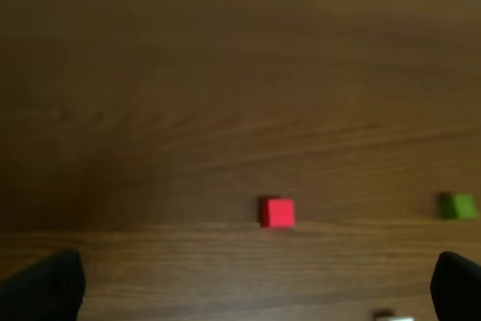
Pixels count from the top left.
Question: If we want the gripper farther from the green cube near (458, 209), do we nudge it right or left?
Answer: left

Question: To bring the smooth red cube near (279, 209) to the green cube near (458, 209), should the robot move it toward the left or the right side of the image?
Answer: right

Question: Does a forward translation of 20 cm leave the gripper's fingertips short of the point level with the green cube near (458, 209)? Write 1 for yes and 0 for no.
Answer: 1

